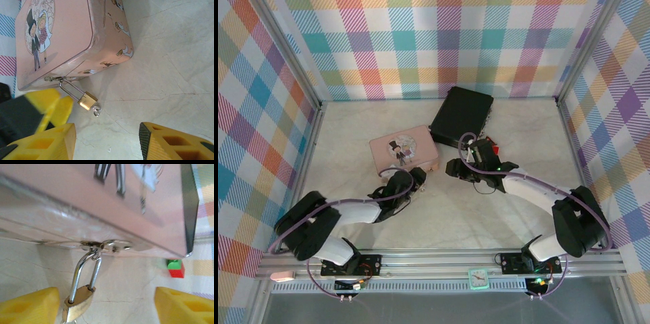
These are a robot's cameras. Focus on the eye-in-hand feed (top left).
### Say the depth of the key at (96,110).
The depth is 25 cm.

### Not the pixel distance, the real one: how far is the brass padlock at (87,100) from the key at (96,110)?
About 3 cm, straight-line.

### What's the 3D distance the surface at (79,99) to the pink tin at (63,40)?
I'd say 12 cm.

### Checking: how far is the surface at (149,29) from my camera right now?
Its depth is about 19 cm.

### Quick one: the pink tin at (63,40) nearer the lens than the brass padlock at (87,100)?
yes

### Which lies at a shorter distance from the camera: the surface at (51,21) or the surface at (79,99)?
That's the surface at (51,21).

